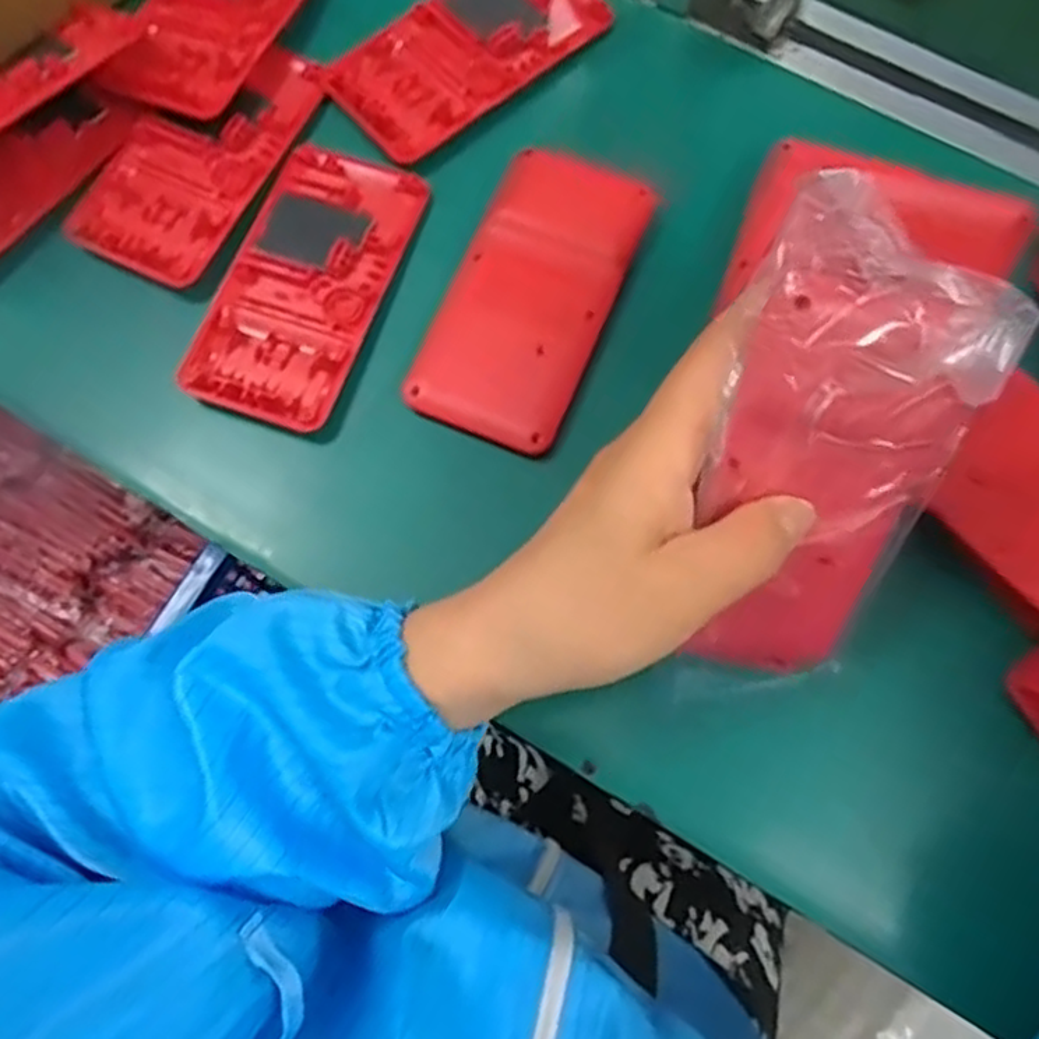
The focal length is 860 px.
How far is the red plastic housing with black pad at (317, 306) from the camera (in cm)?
34.5
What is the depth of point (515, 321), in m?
0.330
